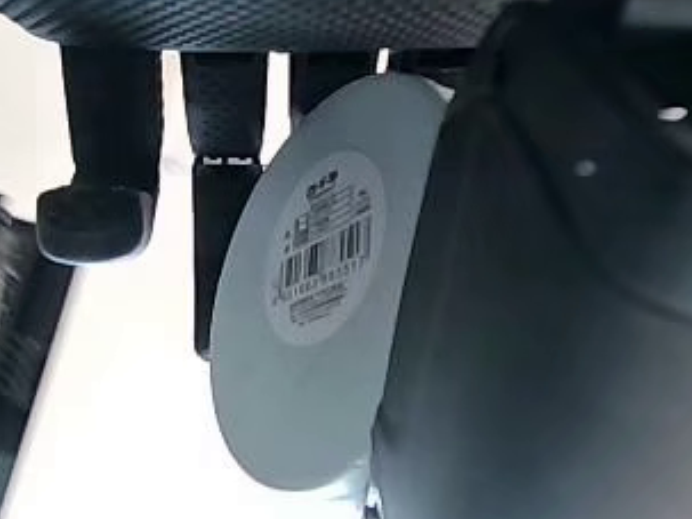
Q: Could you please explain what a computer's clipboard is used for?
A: A clipboard temporarily holds copied or cut data so that it can be pasted elsewhere.
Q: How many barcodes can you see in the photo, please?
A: There is one barcode visible.
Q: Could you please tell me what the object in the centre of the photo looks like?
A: It looks like a flat, rounded grey disc, possibly the underside of a plate.
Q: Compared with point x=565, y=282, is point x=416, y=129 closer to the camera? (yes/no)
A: no
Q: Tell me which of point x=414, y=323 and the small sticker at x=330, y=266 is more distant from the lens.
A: the small sticker at x=330, y=266
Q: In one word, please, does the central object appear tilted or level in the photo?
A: Tilted
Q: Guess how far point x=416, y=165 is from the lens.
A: approximately 8.8 centimetres
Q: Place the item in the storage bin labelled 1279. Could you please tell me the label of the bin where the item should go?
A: The item should go in the bin labelled 1279.
